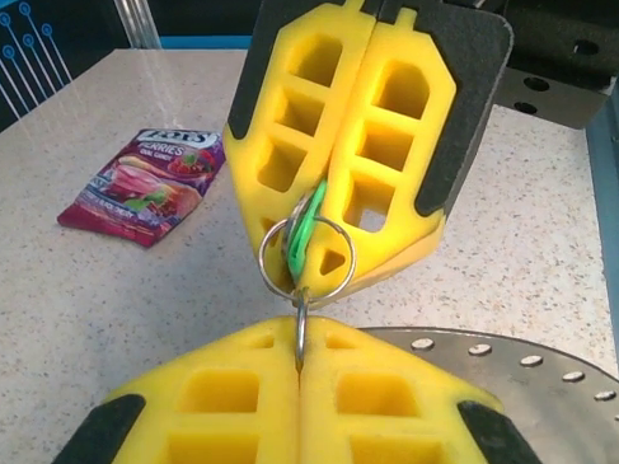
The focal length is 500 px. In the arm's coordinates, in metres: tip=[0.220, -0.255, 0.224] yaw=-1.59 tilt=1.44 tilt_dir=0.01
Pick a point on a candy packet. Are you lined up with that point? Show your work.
Candy packet: pixel (156, 181)
Spot straight below the gripper: below the image
Error right in the image ≈ -0.171 m
Error up in the image ≈ 0.322 m
Image right, in the arm's axes = (cos(yaw), sin(yaw)) = (cos(-1.59), sin(-1.59)) = (-0.019, -1.000)
Image up, in the arm's axes = (-sin(yaw), cos(yaw)) = (1.000, -0.019)
Move = error right · image right + error up · image up = -0.171 · (-0.019, -1.000) + 0.322 · (1.000, -0.019) = (0.325, 0.165) m
Target = tip + move = (0.220, -0.255) + (0.325, 0.165) = (0.545, -0.090) m
Length of the move = √(0.325² + 0.165²) = 0.364 m
Lined up (within 0.02 m)? 0.364 ≥ 0.02, so no
